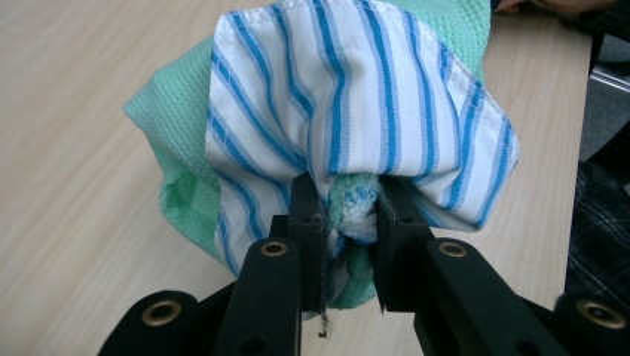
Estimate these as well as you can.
<question>distance camera pixel (x=112, y=325)
Use mm.</question>
<answer>~207 mm</answer>
<question>Who is nearer to the camera, the bunched cloths at pixel (x=349, y=111) or pixel (x=34, y=187)?</question>
<answer>The bunched cloths at pixel (x=349, y=111)</answer>
<question>What's the range from the camera to pixel (x=465, y=27) (mm)?</question>
<answer>~110 mm</answer>
